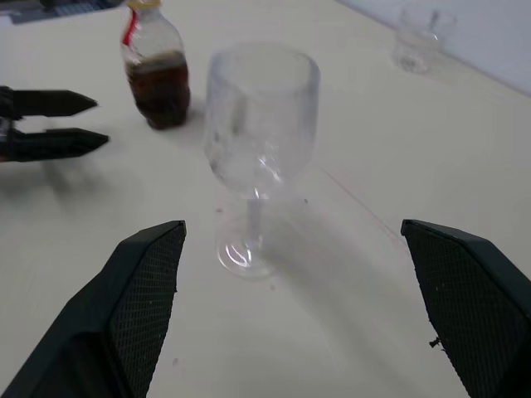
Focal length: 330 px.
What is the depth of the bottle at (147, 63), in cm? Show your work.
Real size ≈ 6.4 cm
Edge pixels: (126, 68), (184, 56)
Size in the image = √((184 - 126)² + (68 - 56)²) = 59 px
Distance from the camera = focal length × real size / size in the image = 330 × 6.4 / 59 = 35.8 cm
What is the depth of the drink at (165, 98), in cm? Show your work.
Real size ≈ 8.5 cm
Edge pixels: (153, 56), (173, 126)
Size in the image = √((173 - 153)² + (126 - 56)²) = 73 px
Distance from the camera = focal length × real size / size in the image = 330 × 8.5 / 73 = 38.4 cm
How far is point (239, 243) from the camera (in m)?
0.305
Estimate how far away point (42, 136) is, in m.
0.295
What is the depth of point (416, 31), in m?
0.516
